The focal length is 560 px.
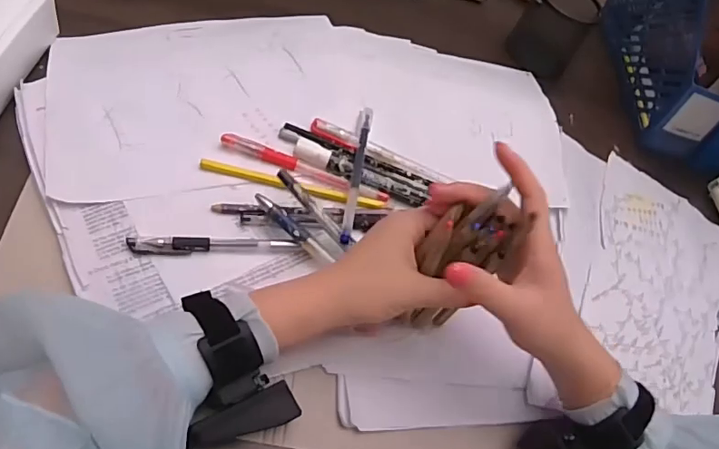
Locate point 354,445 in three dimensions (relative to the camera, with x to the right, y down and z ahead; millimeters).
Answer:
(-1, 159, 378)

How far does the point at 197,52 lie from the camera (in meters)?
0.503

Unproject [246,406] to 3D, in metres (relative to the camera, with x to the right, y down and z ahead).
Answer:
(-0.070, 0.119, 0.341)

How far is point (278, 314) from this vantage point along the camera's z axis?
1.116 feet

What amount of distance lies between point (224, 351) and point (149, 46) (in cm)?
32.8

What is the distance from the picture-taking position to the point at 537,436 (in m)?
0.378

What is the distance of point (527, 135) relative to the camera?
1.750 feet

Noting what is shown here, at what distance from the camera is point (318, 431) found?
1.239 ft

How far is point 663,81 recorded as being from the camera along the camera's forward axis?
0.572 metres

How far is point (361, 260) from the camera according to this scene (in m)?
0.357

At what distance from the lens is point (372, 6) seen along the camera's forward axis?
606 millimetres

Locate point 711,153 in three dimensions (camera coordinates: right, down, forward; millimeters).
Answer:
(430, -70, 579)

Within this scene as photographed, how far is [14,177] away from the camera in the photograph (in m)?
0.400
